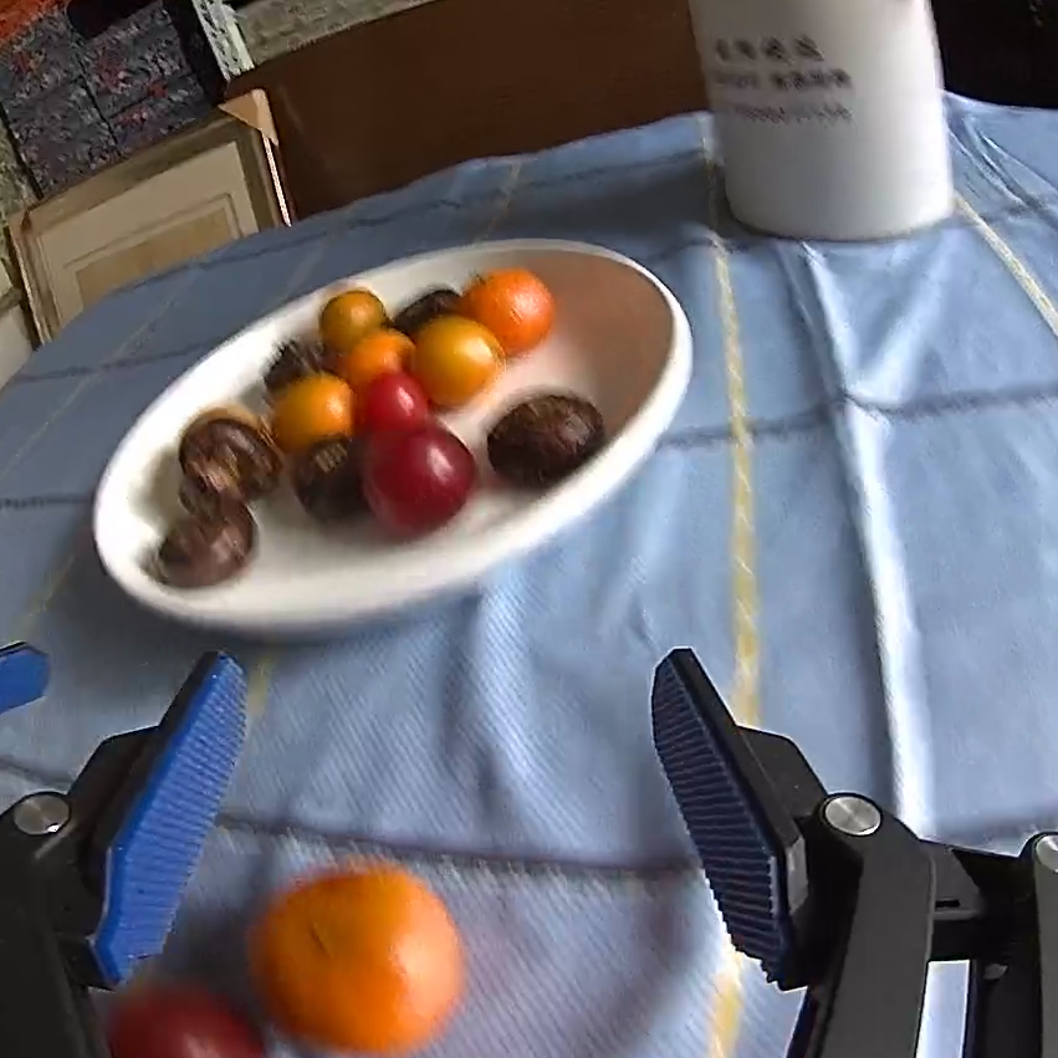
If the robot clears objects from left to right in the image, which does it pick first, the orange at 359,965 or the white thermos jug? Return JSON. Answer: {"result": "the orange"}
Which of the orange at 359,965 or the white thermos jug has the larger y coordinate if y increases upward in the image? Return JSON. Answer: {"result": "the white thermos jug"}
If this scene were split into depth-ordered layers for compositing, would the layer for the orange at 359,965 sit above the layer for the white thermos jug? Return JSON. Answer: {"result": "yes"}
After turning the image 90 degrees counterclockwise, is the orange at 359,965 below or above the white thermos jug? Return JSON. Answer: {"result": "below"}
